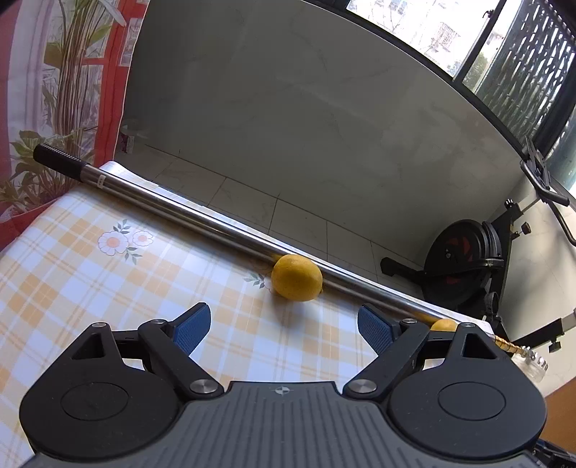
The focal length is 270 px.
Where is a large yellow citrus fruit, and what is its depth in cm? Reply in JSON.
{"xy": [297, 278], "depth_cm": 30.4}
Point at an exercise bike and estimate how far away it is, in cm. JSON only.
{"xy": [463, 277], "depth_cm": 105.6}
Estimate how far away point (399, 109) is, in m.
1.051
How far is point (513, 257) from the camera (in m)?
1.040
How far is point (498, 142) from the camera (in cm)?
102.1
